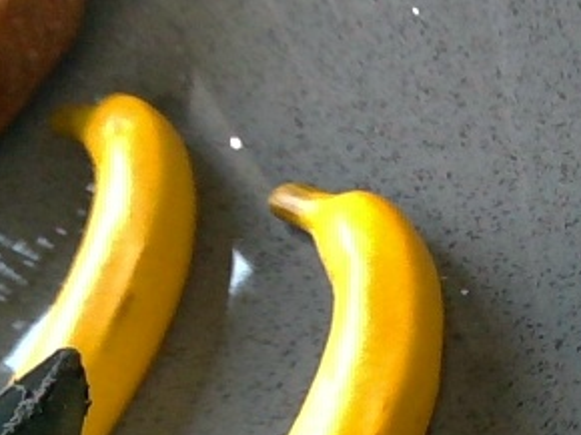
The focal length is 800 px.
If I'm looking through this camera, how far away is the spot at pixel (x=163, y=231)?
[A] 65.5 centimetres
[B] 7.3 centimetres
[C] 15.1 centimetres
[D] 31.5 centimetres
[D] 31.5 centimetres
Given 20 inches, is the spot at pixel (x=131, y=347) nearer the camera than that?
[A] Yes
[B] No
[A] Yes
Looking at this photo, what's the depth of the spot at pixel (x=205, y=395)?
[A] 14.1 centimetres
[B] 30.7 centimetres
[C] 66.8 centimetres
[B] 30.7 centimetres
